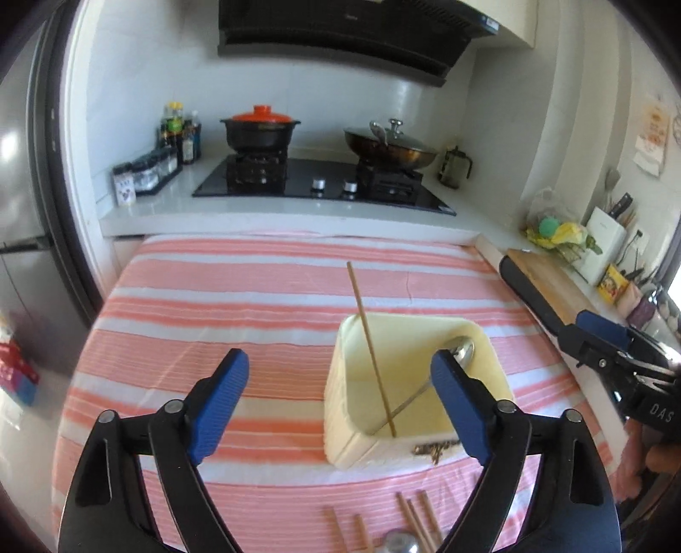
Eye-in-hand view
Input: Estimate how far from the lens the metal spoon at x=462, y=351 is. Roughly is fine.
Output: About 10 in
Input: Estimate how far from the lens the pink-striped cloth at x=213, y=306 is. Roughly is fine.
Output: About 15 in
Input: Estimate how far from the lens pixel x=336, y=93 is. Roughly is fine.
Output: About 34 in
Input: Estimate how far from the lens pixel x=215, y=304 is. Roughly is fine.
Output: About 15 in
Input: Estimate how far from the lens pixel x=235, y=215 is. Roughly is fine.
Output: About 21 in
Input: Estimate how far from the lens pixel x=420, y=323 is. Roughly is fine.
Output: About 10 in
